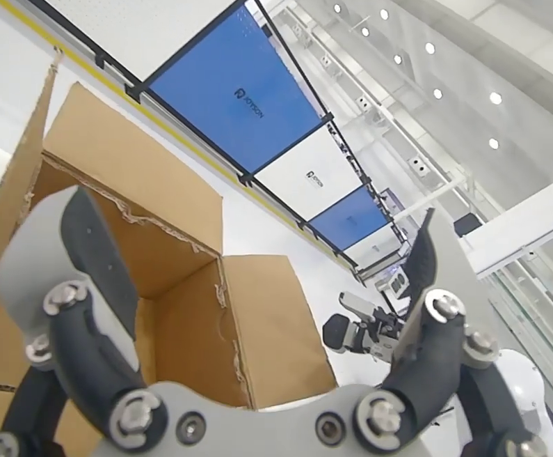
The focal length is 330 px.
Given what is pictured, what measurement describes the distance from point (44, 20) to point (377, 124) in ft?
22.27

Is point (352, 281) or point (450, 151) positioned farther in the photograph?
point (450, 151)

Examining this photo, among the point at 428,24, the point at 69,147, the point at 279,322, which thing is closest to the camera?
the point at 69,147

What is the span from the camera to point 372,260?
6.67 metres

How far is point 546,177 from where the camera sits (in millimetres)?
7577

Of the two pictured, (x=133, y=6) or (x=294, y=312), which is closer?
(x=294, y=312)

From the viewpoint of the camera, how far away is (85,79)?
1.93m

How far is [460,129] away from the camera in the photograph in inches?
331.39

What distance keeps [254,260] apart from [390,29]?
30.328 ft

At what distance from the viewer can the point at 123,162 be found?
418 millimetres

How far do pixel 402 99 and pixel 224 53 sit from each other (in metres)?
7.25

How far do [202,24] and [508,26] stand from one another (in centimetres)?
739.3

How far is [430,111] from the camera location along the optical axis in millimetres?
8421

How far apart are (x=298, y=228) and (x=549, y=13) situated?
670.0 cm

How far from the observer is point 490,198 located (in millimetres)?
7984

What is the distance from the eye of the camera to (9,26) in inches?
60.16

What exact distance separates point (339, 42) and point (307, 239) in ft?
18.39

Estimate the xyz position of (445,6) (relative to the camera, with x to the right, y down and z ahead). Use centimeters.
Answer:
(374.5, -487.6, 686.9)

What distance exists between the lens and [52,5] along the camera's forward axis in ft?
5.77

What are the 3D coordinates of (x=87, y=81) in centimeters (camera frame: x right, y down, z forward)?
(-119.9, -92.9, 194.9)

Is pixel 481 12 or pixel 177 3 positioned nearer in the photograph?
pixel 177 3

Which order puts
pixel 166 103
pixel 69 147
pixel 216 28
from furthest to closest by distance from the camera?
pixel 166 103, pixel 216 28, pixel 69 147

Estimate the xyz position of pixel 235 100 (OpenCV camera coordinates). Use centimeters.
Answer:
(-35.3, -111.2, 279.4)
